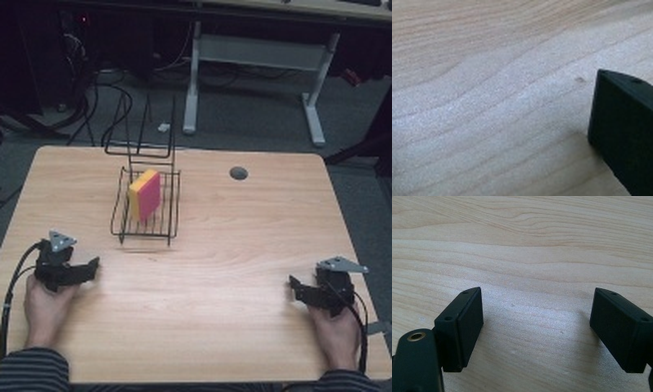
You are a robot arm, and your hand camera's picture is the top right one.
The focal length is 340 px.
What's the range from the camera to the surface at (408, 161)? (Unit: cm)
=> 9.7 centimeters
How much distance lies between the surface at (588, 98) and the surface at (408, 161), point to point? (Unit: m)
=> 0.062 meters
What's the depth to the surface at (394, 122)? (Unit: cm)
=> 10.1 centimeters
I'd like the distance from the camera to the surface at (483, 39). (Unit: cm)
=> 12.1 centimeters
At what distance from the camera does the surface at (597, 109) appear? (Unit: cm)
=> 9.5 centimeters
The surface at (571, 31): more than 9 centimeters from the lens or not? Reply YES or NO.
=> YES
